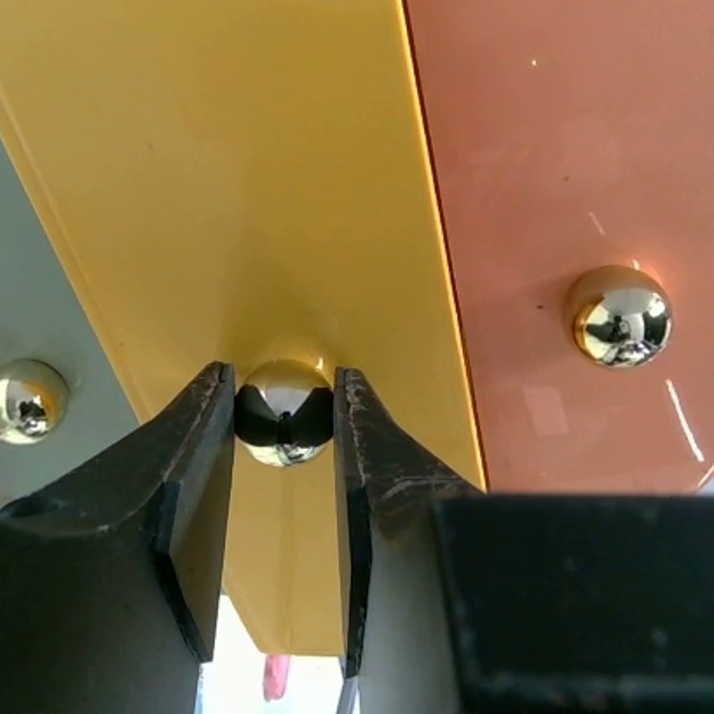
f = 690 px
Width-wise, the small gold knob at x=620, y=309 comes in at 0.8in.
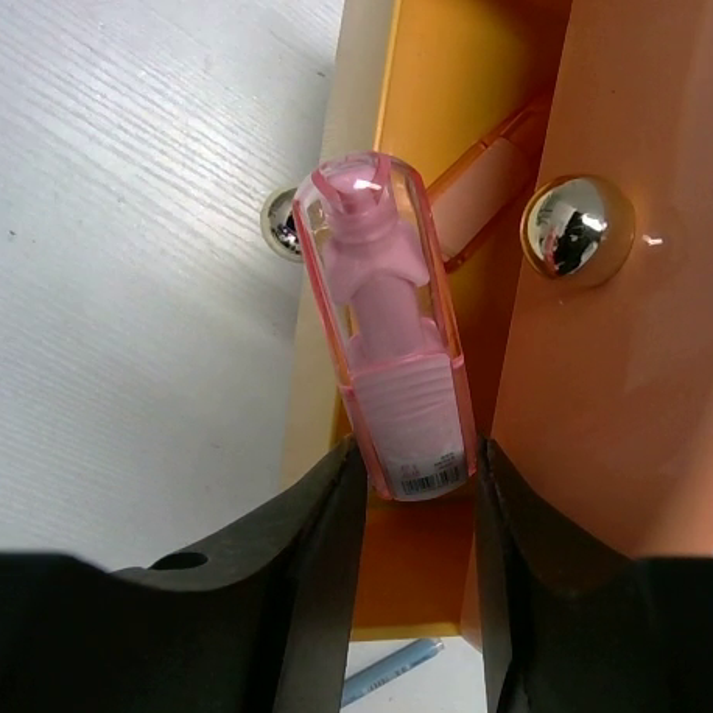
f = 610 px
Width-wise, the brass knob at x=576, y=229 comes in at 0.9in.
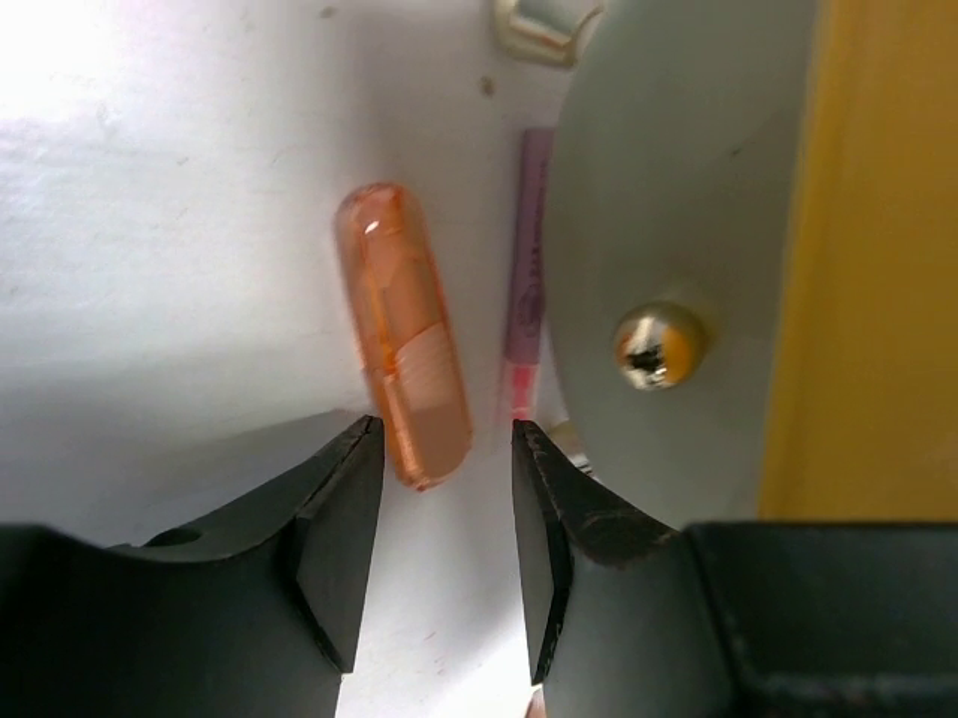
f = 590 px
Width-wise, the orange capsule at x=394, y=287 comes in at 1.0in.
